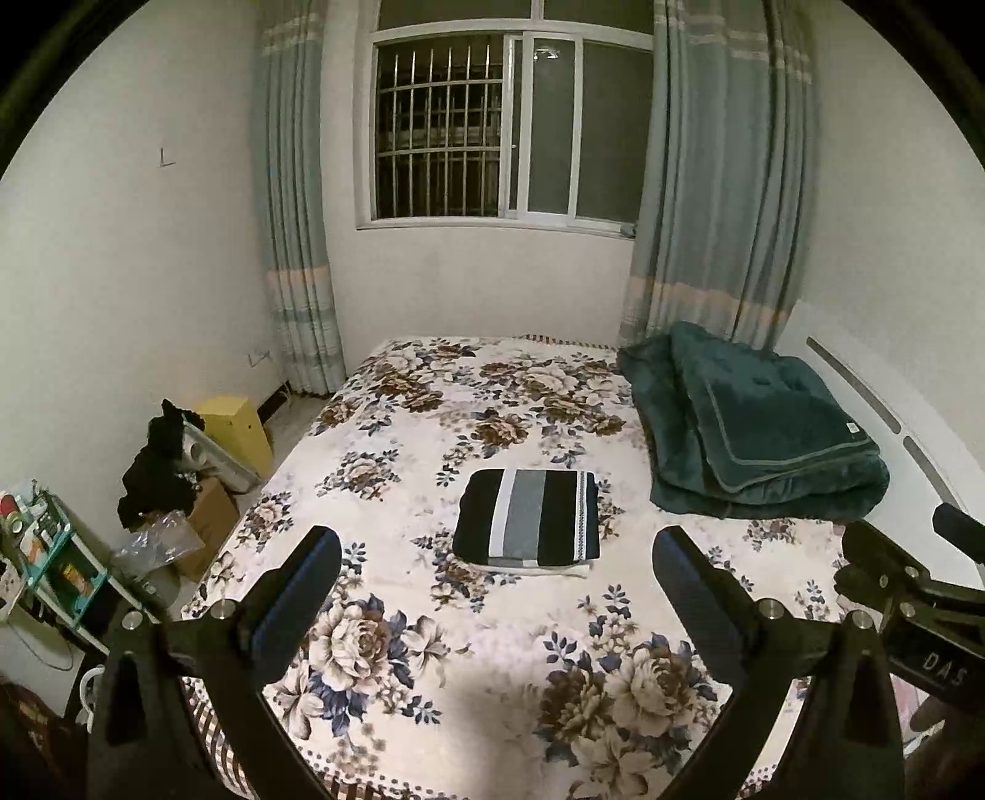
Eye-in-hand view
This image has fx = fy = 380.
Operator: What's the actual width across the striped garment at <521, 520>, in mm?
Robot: That'd be about 283 mm.
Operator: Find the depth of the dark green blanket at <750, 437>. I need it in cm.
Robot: 75.8 cm from the camera.
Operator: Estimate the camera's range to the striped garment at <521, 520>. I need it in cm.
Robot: That's 73.2 cm.
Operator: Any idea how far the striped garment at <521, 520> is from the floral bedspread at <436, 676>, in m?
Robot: Straight line: 0.351 m.
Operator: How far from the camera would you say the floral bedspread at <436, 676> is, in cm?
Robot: It's 54.5 cm away.
